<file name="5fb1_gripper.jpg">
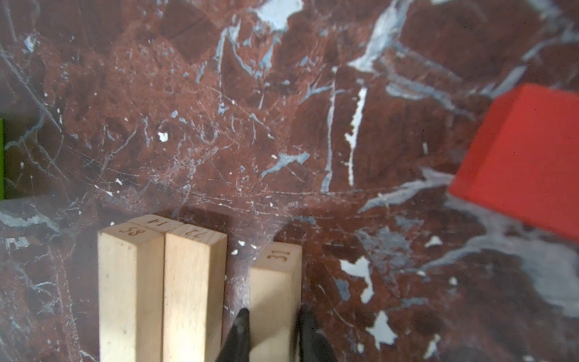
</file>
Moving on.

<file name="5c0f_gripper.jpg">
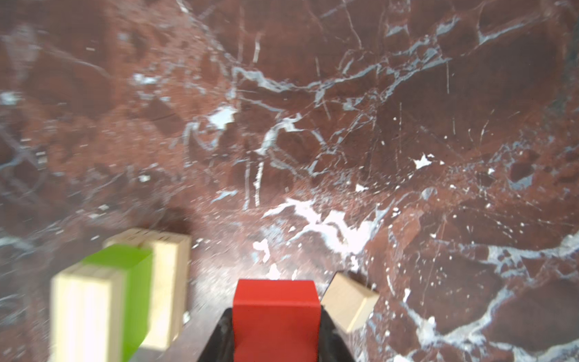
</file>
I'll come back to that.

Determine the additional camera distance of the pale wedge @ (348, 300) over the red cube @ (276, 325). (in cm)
9.9 centimeters.

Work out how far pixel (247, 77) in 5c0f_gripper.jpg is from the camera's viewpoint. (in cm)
17.7 centimeters.

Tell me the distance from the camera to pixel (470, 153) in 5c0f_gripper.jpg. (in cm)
18.8 centimeters.

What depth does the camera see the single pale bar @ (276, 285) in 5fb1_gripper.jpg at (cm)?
7.6 centimeters.

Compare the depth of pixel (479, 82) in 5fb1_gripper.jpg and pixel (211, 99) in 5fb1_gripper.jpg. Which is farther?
Pixel (211, 99) in 5fb1_gripper.jpg.

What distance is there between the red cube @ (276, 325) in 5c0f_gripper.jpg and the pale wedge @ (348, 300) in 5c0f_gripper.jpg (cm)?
11.7 centimeters.

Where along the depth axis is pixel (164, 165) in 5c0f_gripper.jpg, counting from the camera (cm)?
18.0 centimeters.

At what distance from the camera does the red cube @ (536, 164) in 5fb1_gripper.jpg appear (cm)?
6.2 centimeters.

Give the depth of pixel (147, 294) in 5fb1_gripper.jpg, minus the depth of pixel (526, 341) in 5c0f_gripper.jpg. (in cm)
-10.4 centimeters.

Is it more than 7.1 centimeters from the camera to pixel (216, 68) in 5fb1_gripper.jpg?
Yep.

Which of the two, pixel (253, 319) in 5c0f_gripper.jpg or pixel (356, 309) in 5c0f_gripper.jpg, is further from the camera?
Pixel (356, 309) in 5c0f_gripper.jpg.

